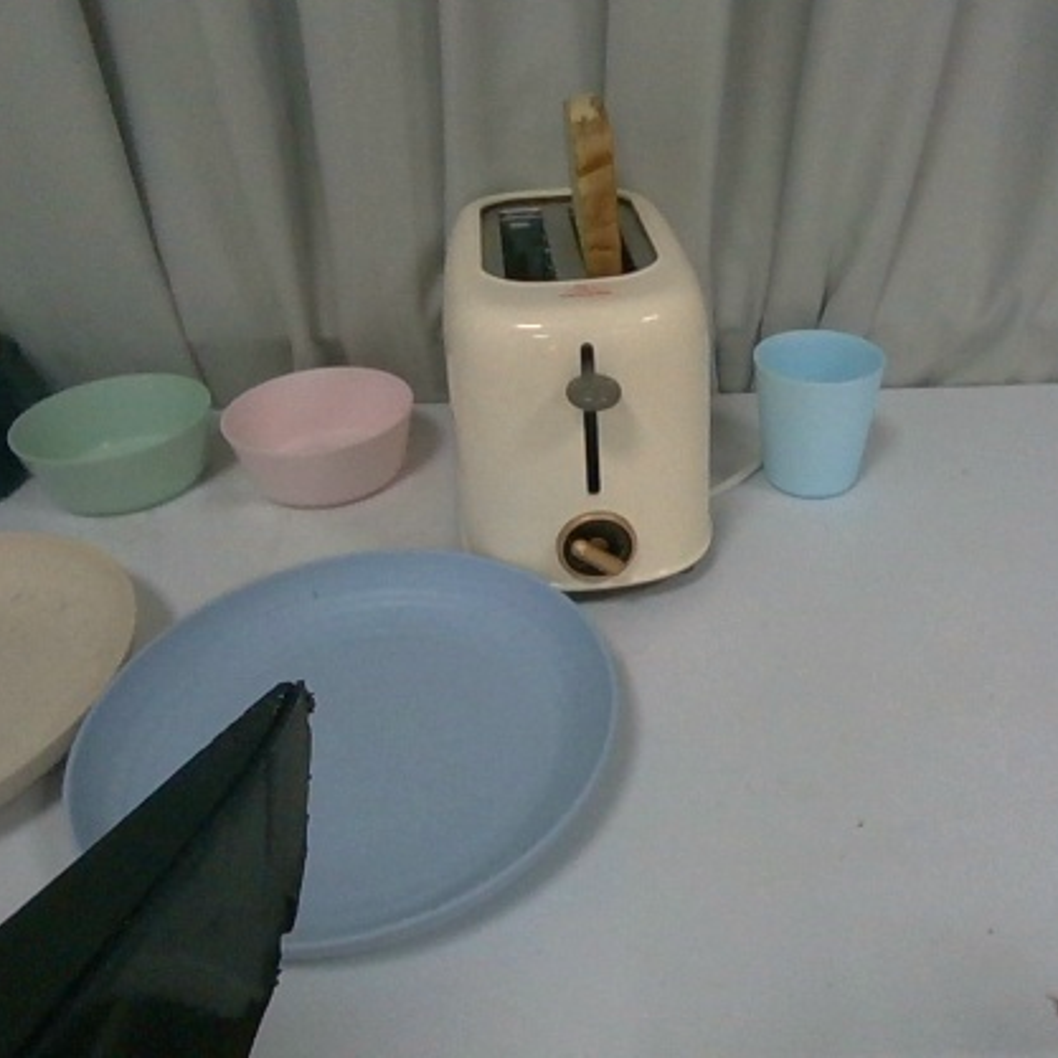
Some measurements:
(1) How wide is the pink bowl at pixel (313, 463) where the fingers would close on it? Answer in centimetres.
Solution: 11.1 cm
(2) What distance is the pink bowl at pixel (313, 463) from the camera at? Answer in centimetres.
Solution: 59.8 cm
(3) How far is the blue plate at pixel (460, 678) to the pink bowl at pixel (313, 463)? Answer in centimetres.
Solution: 18.8 cm
